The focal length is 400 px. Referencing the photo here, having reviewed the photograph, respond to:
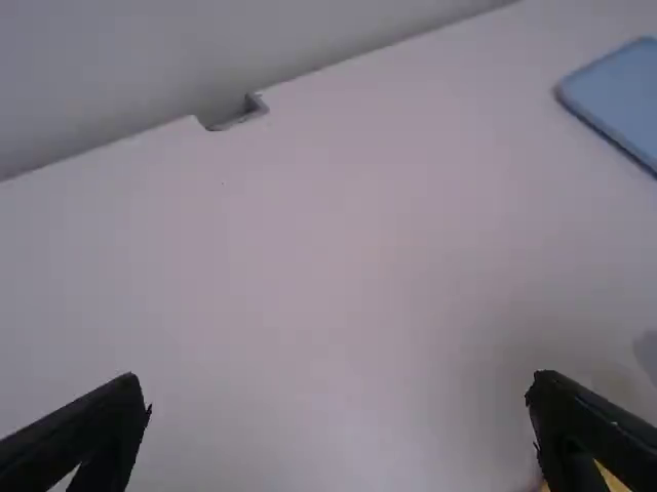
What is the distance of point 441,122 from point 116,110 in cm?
31.7

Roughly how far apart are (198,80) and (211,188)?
4.74 inches

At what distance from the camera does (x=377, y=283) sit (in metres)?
0.315

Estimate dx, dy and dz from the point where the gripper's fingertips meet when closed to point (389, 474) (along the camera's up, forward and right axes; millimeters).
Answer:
(-105, 153, 32)

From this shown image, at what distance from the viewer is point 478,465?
0.849 ft

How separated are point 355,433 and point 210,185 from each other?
0.738ft

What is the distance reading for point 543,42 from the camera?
552 millimetres

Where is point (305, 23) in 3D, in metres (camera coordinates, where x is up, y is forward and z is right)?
(0.233, 0.408, -0.033)

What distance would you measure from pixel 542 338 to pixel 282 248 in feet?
0.713

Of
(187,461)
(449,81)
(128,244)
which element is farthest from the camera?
(449,81)

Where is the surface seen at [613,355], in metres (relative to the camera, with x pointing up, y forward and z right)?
(-0.084, 0.318, 0.221)

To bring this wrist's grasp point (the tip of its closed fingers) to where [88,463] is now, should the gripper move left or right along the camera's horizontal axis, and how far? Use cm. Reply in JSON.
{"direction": "left", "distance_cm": 5.1}

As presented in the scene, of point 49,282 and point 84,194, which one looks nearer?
point 49,282

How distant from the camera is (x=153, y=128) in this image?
361 mm

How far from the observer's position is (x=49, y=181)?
1.033 feet

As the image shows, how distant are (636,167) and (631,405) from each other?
11.04 inches

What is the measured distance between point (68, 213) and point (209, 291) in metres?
0.128

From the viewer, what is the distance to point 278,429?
0.820 ft

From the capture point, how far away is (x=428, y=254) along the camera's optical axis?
13.30 inches

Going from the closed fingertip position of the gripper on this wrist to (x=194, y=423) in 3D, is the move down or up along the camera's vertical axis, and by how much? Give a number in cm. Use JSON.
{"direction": "down", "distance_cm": 7.2}

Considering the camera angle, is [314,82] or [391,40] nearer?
[314,82]

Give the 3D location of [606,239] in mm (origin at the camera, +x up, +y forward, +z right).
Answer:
(10, 381, 258)

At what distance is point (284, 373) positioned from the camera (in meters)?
0.269

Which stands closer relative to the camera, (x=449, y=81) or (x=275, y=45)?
(x=275, y=45)

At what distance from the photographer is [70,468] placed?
0.229ft

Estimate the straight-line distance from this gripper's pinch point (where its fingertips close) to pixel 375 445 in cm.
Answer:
18.6

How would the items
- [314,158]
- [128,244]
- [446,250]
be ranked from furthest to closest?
[314,158], [446,250], [128,244]
